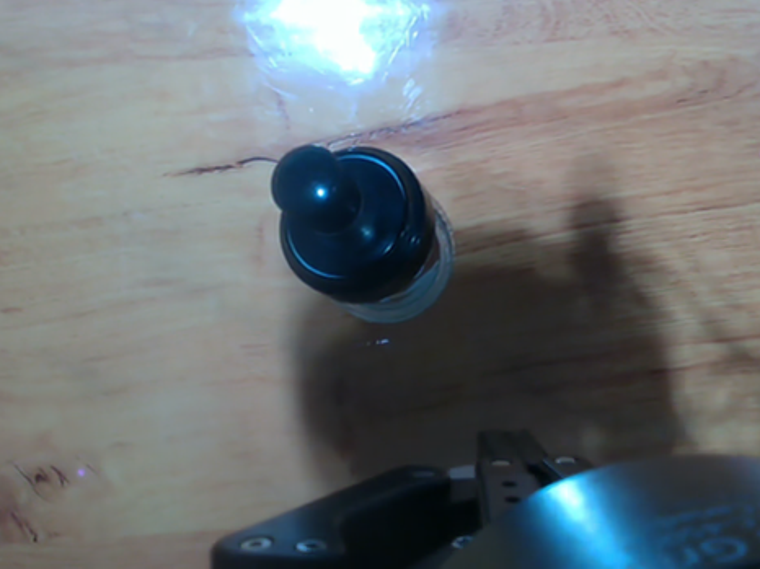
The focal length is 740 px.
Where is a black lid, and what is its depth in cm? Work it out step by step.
Position in the image: (351, 201)
Opposite edges: (353, 149), (353, 302)
Apparent size = 302 - 149 = 153 px
Actual size ≈ 6.2 cm
Depth = focal length · actual size / apparent size = 740 · 6.2 / 153 = 30.0 cm
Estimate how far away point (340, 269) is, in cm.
29.1
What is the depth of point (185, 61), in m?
0.39
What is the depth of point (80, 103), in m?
0.39
